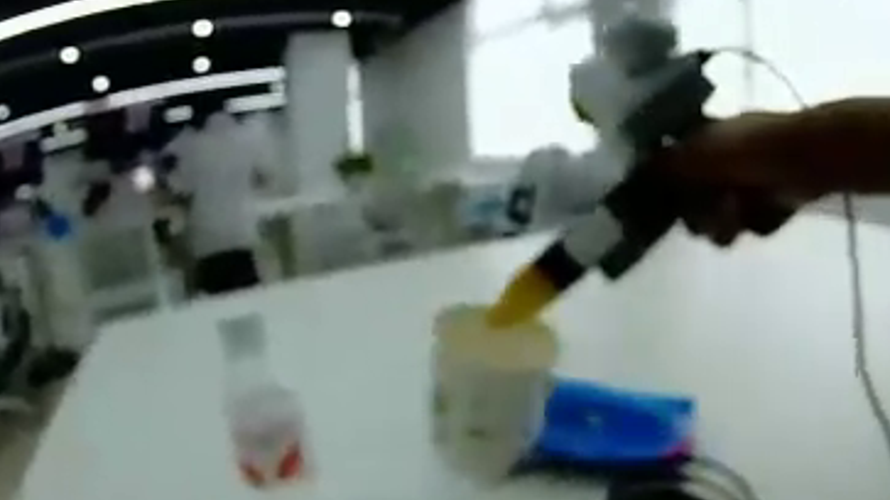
To grasp the paper cup at <491, 373>, the gripper must open about 2.4 inches.
The paper cup at <491, 373> has a depth from the camera of 10.2 inches.
